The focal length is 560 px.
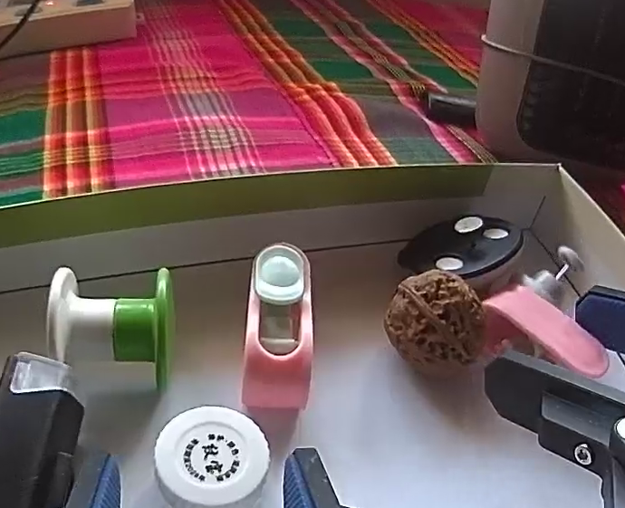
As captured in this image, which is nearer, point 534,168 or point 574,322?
point 574,322

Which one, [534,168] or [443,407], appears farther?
[534,168]

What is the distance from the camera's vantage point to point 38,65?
29.9cm

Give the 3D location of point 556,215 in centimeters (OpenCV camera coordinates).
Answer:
(10.4, -1.8, 22.0)

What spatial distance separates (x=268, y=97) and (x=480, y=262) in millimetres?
162

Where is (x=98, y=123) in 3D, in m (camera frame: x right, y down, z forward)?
(-0.100, -0.065, 0.249)

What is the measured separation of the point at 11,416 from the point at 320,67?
11.20 inches

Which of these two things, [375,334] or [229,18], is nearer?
[375,334]

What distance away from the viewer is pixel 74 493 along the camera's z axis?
0.089m

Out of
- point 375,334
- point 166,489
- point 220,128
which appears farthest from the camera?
point 220,128

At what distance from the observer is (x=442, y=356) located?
15.7cm

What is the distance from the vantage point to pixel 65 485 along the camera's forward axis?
0.107 m

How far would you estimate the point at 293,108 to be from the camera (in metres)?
0.287

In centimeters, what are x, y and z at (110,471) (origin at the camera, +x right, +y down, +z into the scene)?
(-4.0, 4.3, 10.0)

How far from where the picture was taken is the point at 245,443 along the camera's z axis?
0.123 metres

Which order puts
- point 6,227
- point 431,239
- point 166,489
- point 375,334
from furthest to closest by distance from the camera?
1. point 431,239
2. point 375,334
3. point 6,227
4. point 166,489

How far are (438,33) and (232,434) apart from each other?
40.4 cm

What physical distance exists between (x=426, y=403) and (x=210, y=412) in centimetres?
6.9

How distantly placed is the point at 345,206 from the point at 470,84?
217mm

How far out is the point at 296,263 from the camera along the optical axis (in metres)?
0.164

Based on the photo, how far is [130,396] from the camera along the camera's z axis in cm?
14.5

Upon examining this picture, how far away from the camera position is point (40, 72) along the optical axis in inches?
11.48

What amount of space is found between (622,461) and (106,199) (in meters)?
0.150
